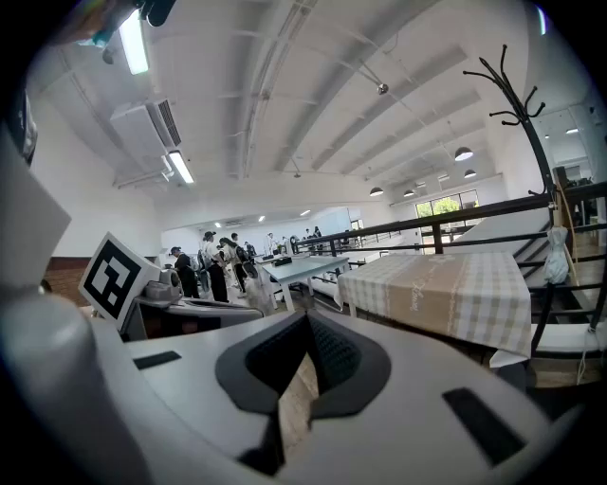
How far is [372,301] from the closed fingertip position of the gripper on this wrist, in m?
0.796

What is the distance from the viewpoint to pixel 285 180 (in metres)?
4.307

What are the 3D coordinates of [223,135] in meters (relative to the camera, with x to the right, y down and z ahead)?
(-1.686, -2.151, 2.295)

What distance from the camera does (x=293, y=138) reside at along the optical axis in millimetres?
2996

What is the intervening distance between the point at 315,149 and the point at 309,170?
103.1 cm

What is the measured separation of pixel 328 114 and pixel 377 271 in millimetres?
3276

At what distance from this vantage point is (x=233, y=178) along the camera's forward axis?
12.396 feet

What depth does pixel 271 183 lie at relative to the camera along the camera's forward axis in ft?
13.658

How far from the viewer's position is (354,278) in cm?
84.6

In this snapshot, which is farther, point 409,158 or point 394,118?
point 409,158

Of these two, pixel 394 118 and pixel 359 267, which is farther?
pixel 394 118

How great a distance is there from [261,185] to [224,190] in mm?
1101

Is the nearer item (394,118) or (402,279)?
(402,279)

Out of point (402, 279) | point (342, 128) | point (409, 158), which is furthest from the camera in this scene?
point (409, 158)

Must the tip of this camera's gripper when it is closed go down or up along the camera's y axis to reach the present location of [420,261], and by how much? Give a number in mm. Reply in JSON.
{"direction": "down", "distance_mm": 81}

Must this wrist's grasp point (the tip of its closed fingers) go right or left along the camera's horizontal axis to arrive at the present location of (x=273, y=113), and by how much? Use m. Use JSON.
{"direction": "left", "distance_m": 0.607}

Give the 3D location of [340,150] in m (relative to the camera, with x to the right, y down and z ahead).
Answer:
(1.018, -2.663, 3.715)

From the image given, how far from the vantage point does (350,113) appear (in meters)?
2.451

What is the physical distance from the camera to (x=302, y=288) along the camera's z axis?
2836 mm

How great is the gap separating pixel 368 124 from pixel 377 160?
1.848 meters

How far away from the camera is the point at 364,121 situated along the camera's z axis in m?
2.664

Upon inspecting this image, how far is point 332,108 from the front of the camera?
2.274 m

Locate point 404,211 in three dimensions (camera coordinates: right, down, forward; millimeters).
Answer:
(4164, -1249, 5315)

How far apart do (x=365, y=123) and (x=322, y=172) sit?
7.345 feet

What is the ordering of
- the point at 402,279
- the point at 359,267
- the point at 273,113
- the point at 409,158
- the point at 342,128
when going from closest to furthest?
the point at 402,279 → the point at 359,267 → the point at 273,113 → the point at 342,128 → the point at 409,158

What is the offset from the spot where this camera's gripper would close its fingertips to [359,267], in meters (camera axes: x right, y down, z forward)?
(0.412, 0.147, 0.925)

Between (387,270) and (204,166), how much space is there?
4287 millimetres
